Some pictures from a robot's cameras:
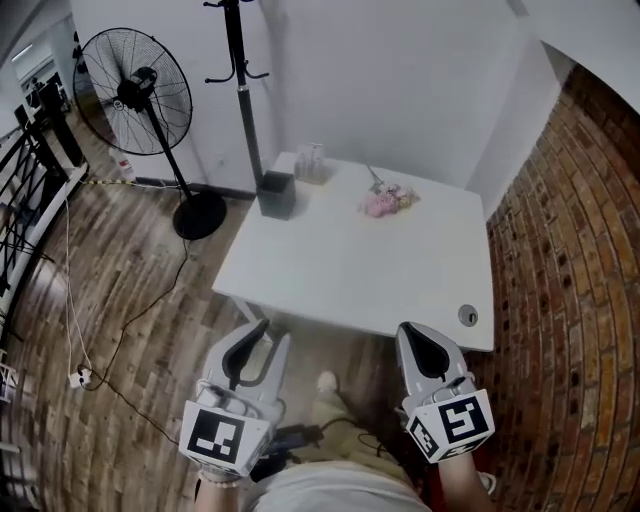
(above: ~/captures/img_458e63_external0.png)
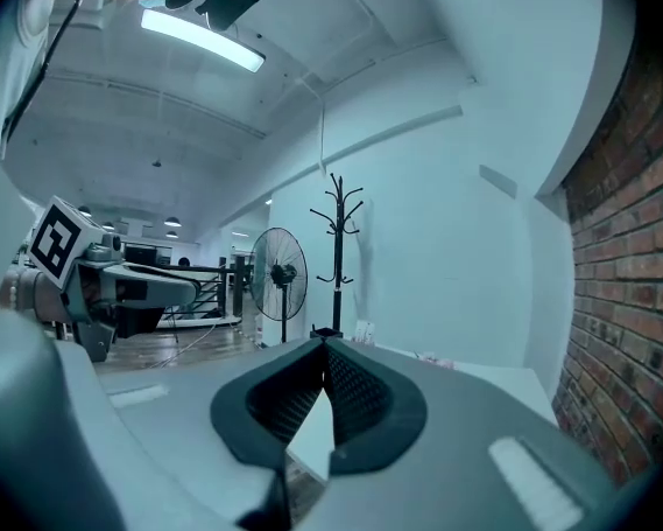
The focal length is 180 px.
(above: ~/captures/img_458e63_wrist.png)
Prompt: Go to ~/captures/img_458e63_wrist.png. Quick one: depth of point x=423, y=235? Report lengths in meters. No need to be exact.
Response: 0.9 meters

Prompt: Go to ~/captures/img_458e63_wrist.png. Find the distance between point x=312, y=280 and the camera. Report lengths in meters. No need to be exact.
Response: 1.5 meters

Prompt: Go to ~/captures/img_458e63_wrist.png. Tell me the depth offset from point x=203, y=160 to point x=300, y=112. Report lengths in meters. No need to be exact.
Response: -1.1 meters

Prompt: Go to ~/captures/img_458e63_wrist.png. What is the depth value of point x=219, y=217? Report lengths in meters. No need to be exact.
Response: 3.6 meters

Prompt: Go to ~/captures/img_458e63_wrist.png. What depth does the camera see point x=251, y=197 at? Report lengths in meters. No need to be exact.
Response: 2.5 meters

